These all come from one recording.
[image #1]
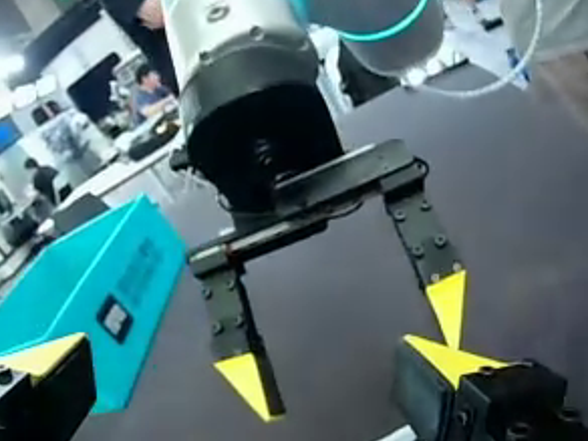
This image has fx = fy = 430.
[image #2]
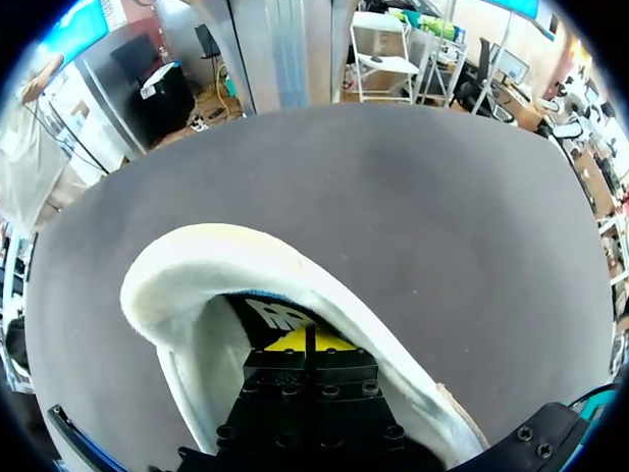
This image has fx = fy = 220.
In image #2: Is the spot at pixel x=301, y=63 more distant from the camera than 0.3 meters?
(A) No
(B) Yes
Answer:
B
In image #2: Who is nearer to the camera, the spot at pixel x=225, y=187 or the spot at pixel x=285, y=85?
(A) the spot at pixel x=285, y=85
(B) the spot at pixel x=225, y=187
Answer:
B
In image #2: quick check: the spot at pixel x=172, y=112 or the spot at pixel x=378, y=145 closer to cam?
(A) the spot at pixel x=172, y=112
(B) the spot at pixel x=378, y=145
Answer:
B
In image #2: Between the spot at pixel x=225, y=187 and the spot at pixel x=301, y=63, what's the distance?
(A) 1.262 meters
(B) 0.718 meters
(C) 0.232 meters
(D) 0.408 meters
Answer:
D
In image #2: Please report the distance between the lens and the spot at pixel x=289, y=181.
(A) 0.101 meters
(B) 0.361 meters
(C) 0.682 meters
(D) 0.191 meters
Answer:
D
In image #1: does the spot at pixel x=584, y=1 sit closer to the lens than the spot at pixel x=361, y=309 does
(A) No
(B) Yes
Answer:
A
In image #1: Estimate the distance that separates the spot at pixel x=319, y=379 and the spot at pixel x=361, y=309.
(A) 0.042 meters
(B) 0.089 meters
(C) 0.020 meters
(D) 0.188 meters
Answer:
B
